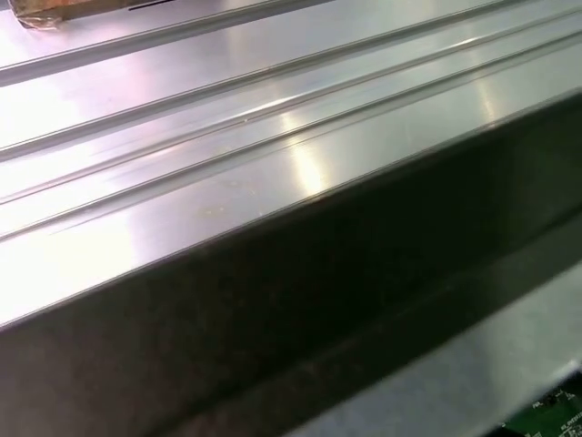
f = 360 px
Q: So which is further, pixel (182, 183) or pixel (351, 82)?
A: Pixel (351, 82)
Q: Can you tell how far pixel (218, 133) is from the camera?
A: Approx. 19.0 cm
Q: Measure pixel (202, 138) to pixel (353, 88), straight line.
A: Approx. 9.2 cm
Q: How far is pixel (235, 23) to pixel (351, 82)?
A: Approx. 7.3 cm
